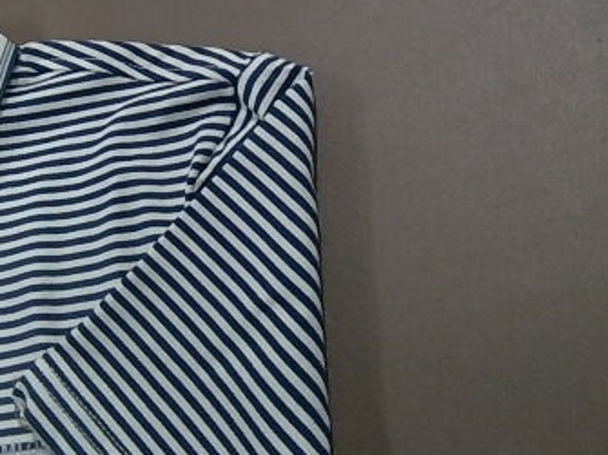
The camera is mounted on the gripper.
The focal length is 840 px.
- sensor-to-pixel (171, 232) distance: 32 cm
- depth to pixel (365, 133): 32 cm
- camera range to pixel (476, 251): 30 cm
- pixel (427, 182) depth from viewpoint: 31 cm
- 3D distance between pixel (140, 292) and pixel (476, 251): 13 cm
